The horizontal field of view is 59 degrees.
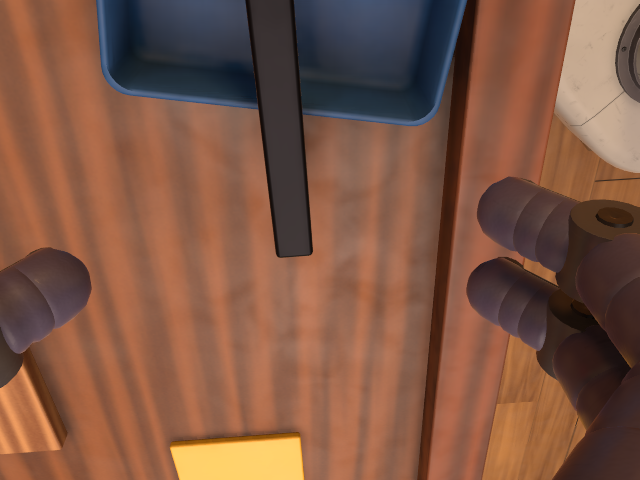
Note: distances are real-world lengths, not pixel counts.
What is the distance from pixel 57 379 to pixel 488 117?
0.29 metres

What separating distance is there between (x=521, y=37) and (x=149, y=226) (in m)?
0.20

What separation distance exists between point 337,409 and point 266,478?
8.2 cm

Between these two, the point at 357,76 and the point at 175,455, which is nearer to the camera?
the point at 357,76

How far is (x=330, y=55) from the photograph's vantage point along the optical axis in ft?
0.81

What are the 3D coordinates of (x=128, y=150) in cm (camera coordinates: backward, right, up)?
(-26.9, -9.2, 4.3)

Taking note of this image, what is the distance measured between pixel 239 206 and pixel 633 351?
0.798ft

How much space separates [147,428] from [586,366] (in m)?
0.36

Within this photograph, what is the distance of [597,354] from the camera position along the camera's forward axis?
0.07 m

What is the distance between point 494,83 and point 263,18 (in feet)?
0.34

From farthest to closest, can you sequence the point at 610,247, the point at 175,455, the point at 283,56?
1. the point at 175,455
2. the point at 283,56
3. the point at 610,247

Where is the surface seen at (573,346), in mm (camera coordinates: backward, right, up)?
(-77, 35, -15)

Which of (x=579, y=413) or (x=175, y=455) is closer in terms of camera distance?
(x=579, y=413)

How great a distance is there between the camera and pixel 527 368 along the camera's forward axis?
1.50 meters

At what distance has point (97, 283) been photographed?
1.021 ft

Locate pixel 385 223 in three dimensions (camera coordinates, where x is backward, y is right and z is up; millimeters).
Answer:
(-300, 35, 9)

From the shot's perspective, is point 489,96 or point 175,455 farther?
point 175,455

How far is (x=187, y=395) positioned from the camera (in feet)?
1.19

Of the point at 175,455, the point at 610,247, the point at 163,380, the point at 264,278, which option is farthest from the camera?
the point at 175,455

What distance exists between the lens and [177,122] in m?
0.26

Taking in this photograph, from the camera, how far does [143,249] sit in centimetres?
30.1

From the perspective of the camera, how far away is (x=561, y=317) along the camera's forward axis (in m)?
0.08

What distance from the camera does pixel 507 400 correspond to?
1566 millimetres
